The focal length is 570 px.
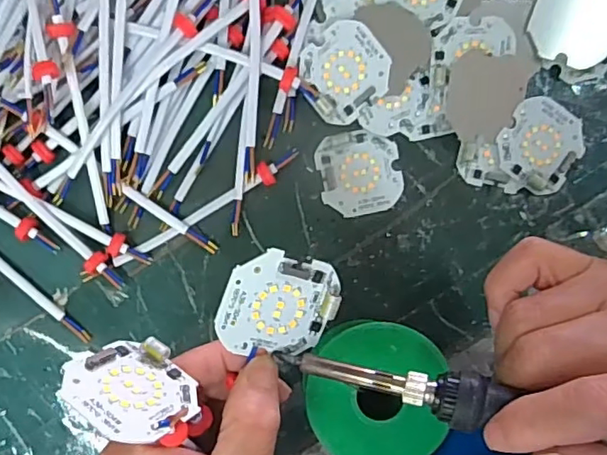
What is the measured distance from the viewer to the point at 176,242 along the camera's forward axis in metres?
0.327

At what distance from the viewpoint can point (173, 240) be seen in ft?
1.072

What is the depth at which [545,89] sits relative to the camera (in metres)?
0.341

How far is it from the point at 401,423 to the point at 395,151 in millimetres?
157

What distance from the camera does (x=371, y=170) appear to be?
13.19 inches

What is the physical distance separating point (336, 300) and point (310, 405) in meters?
0.058

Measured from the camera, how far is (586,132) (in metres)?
0.343

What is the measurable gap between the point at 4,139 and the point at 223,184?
0.127 metres

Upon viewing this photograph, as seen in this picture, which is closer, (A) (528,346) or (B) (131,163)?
(A) (528,346)

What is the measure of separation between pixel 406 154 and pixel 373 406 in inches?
5.94

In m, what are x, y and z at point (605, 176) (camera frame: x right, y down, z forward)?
(0.172, -0.027, 0.342)

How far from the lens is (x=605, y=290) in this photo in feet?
0.715

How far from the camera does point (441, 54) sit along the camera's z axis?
1.094ft

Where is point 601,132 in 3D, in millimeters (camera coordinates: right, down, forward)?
(169, -51, 344)

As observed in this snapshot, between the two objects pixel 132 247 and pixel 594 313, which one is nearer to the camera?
pixel 594 313

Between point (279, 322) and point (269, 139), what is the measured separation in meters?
0.137

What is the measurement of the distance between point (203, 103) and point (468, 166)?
0.156 m

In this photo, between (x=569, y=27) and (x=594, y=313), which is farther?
(x=569, y=27)

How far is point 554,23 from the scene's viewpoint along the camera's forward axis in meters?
0.337

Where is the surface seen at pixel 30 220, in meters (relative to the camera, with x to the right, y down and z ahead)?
(-0.155, -0.002, 0.317)

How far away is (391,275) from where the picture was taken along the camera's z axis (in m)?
0.332
